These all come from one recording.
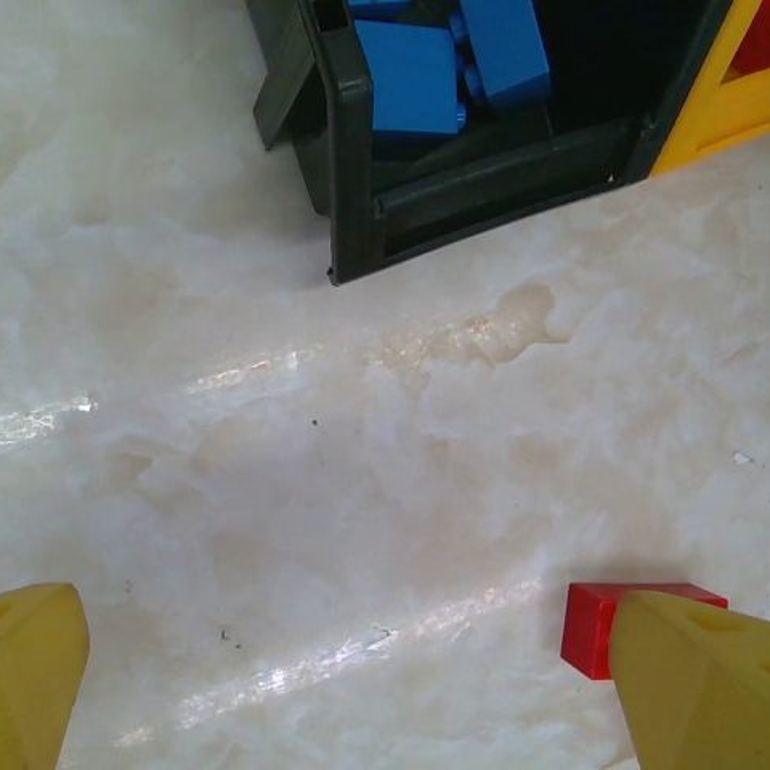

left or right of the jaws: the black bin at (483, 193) The answer is right.
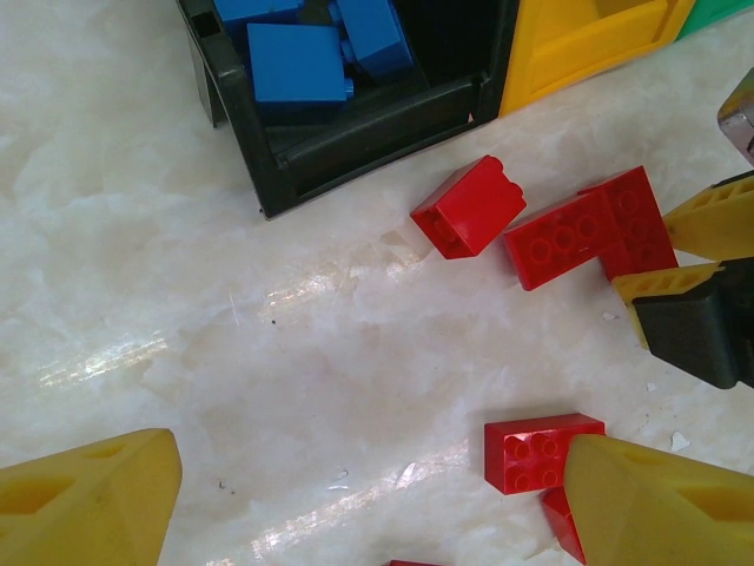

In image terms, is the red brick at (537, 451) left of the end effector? no
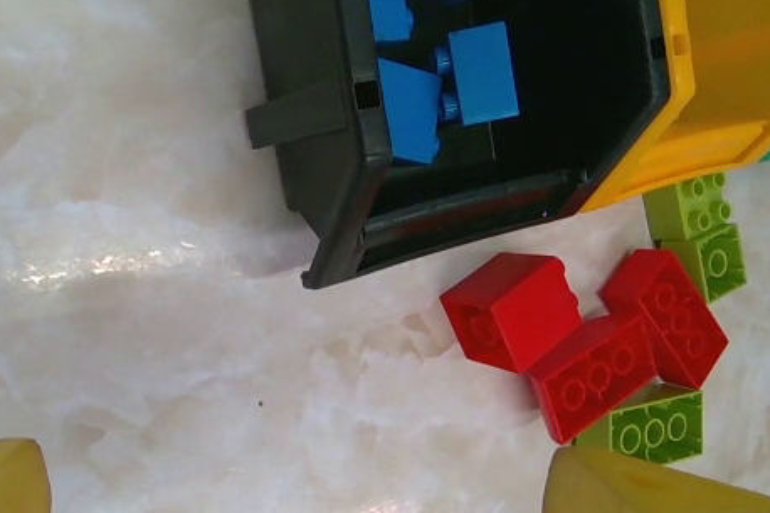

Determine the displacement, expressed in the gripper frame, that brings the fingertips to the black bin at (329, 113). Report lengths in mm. Estimate: 8 millimeters right, 23 millimeters up and 107 millimeters forward.
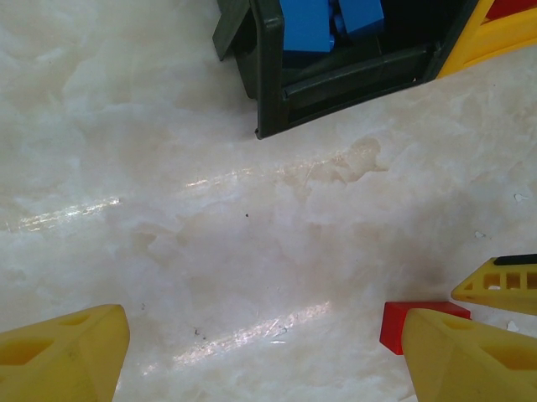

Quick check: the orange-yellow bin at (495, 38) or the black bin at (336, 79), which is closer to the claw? It's the black bin that's closer.
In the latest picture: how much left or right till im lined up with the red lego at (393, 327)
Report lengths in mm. Close to 92 millimeters right.
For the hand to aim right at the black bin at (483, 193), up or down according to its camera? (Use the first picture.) I'd say up.
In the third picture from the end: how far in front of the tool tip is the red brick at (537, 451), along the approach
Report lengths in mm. About 108 millimeters.
